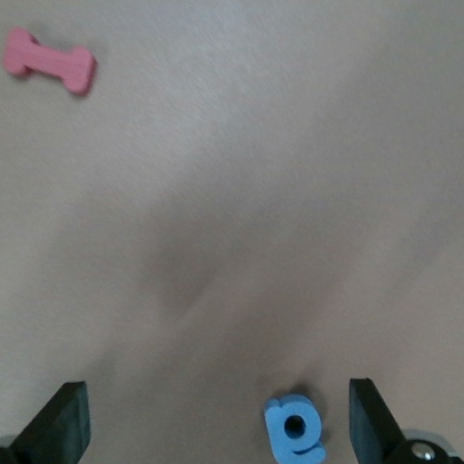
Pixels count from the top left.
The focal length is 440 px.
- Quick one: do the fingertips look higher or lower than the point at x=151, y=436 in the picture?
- The fingertips are higher in the picture.
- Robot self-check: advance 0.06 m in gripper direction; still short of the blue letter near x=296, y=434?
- No.
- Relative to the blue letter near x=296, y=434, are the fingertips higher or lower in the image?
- The fingertips are higher in the image.
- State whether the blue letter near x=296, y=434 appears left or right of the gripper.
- Easy: right.
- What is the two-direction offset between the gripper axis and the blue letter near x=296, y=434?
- Shift 0.032 m right and 0.035 m down.
